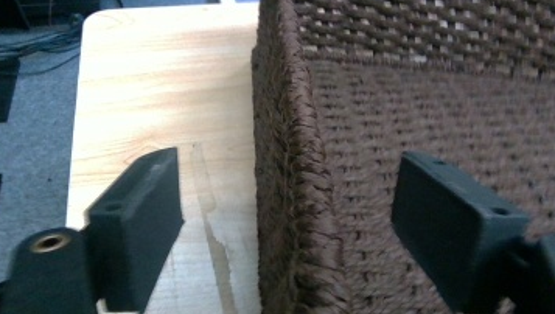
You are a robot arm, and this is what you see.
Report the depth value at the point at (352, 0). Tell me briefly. The point at (352, 0) sits 264 millimetres from the camera.
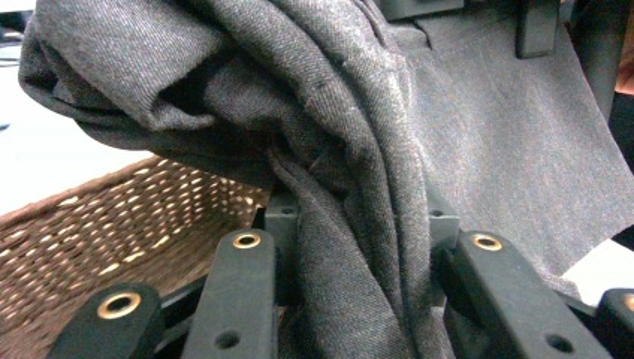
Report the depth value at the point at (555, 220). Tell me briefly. The point at (555, 220) sits 171 millimetres from the camera.
